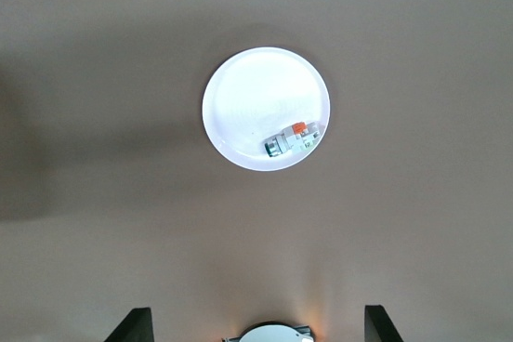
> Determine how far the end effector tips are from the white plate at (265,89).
40.2 cm
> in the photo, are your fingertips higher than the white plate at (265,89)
no
